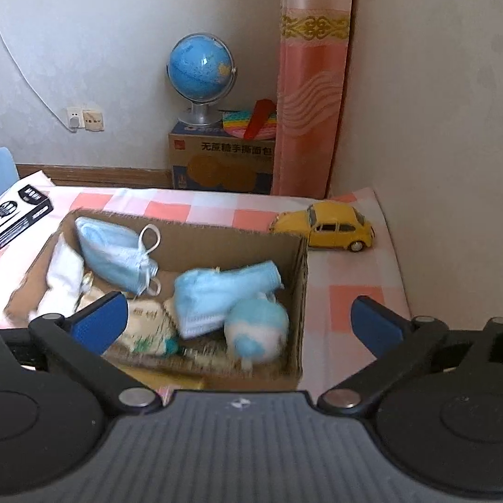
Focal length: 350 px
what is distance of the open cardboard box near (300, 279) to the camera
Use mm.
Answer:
Approx. 275 mm
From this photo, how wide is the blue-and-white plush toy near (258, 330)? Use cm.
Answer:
Approx. 4 cm
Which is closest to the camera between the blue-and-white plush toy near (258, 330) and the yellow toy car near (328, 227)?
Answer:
The blue-and-white plush toy
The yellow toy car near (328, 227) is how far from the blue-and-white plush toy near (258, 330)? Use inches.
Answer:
Approx. 7 in
